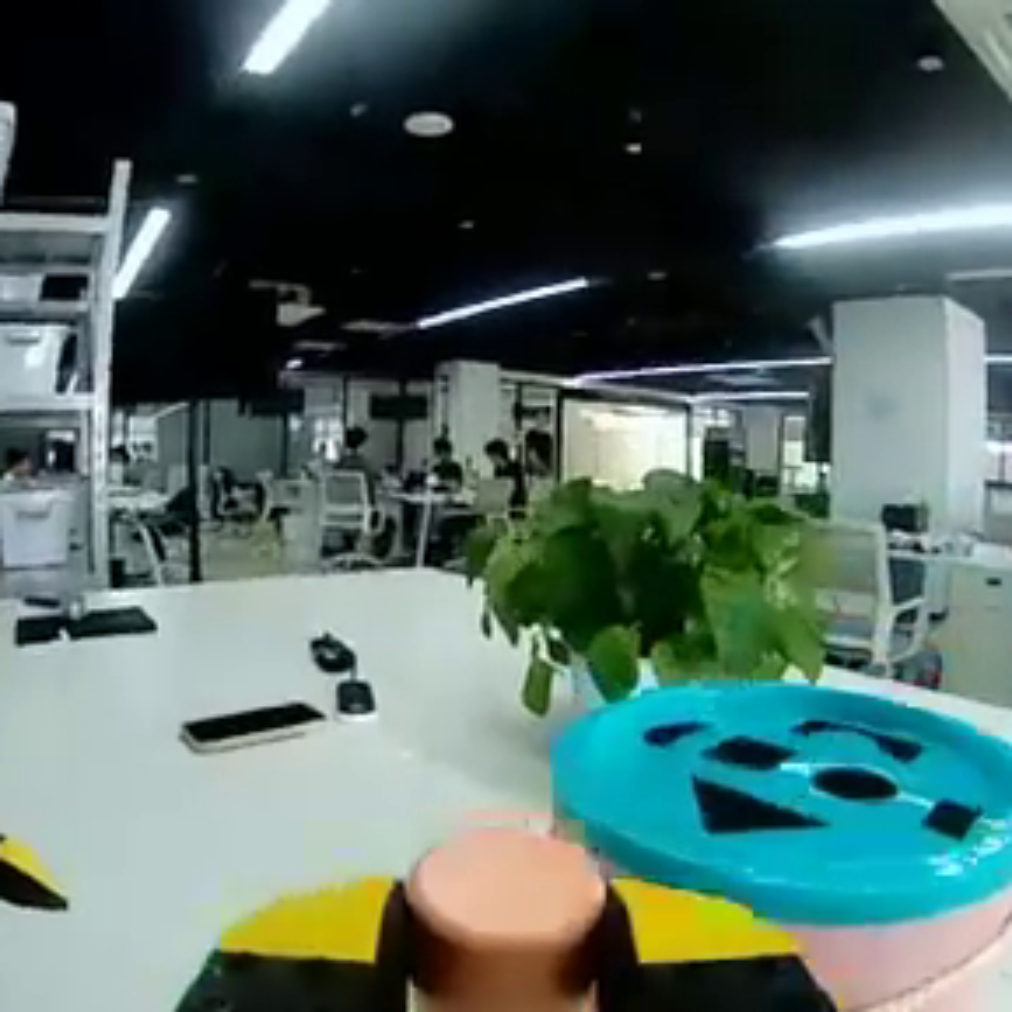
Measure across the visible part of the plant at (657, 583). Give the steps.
Physical span: about 31.5 cm
Opposite edges: (485, 606), (805, 564)
Span in pixels = sqrt((805 - 485)^2 + (606 - 564)^2) = 323 px
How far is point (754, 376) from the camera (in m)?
5.057
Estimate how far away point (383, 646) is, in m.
1.237
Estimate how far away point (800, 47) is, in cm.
207.9
